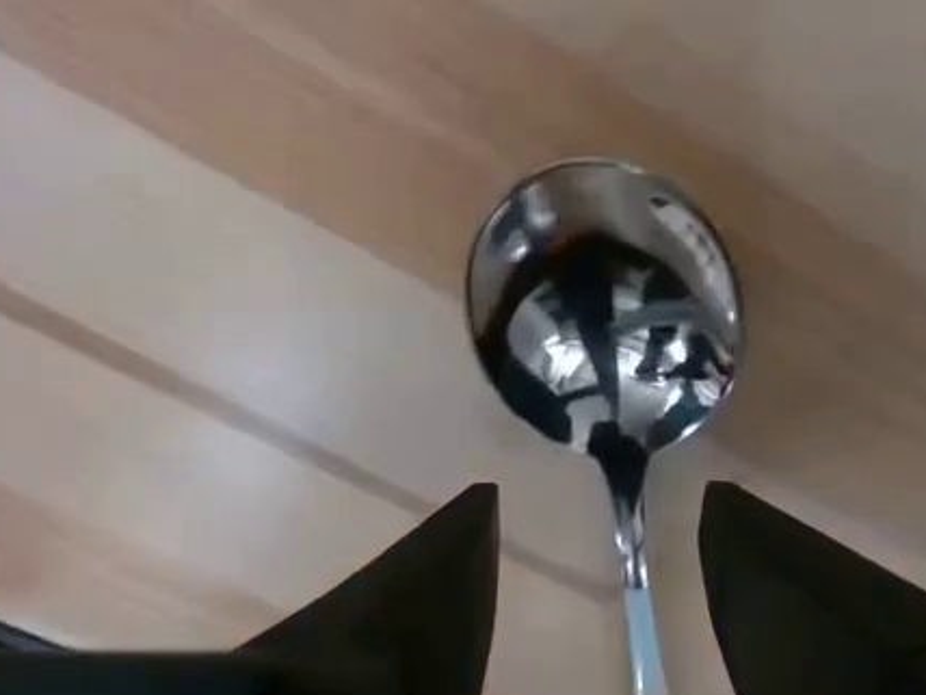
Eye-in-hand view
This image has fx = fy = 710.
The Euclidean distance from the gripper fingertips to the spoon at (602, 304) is 34 millimeters.
